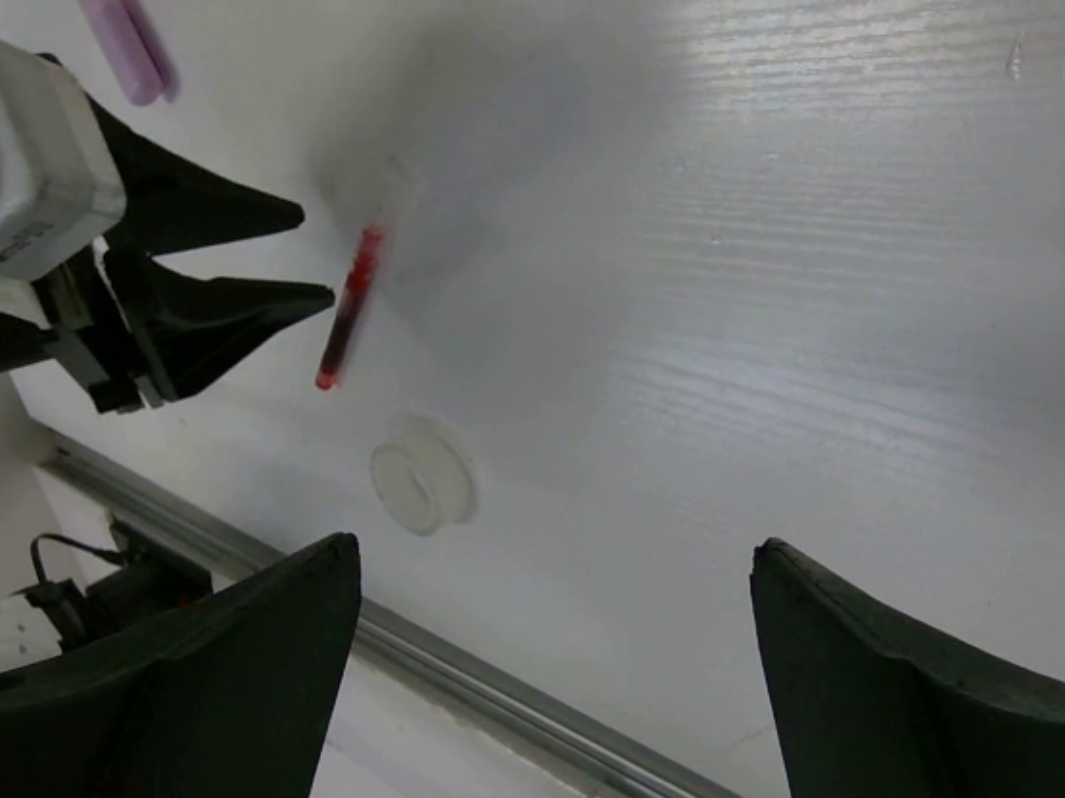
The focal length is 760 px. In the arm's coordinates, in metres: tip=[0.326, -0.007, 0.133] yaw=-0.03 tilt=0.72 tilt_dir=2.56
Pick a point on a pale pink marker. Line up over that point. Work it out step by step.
Pale pink marker: pixel (116, 29)
Where the gripper would land: (799, 363)
Offset right in the picture ≈ -0.353 m
Offset up in the picture ≈ 0.090 m
Picture right, in the arm's axes = (cos(yaw), sin(yaw)) = (cos(-0.03), sin(-0.03)) = (1.000, -0.030)
Picture up, in the arm's axes = (-sin(yaw), cos(yaw)) = (0.030, 1.000)
Move = offset right × picture right + offset up × picture up = -0.353 × (1.000, -0.030) + 0.090 × (0.030, 1.000) = (-0.350, 0.101) m
Goal = tip + move = (0.326, -0.007) + (-0.350, 0.101) = (-0.024, 0.094) m
Length of the move = √((-0.350)² + 0.101²) = 0.364 m
Lined up already (within 0.02 m)? 0.364 ≥ 0.02, so no
